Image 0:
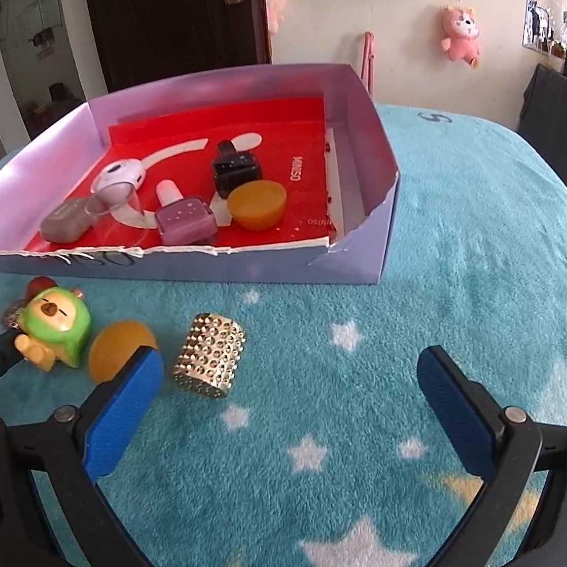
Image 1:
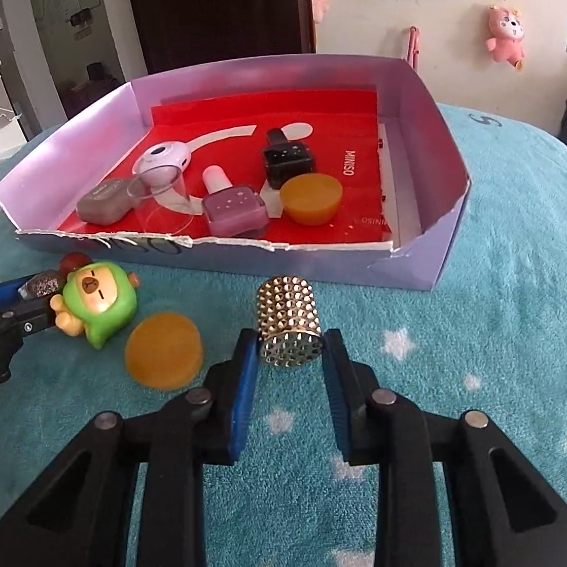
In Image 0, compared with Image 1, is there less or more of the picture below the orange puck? More.
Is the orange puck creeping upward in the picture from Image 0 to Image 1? No.
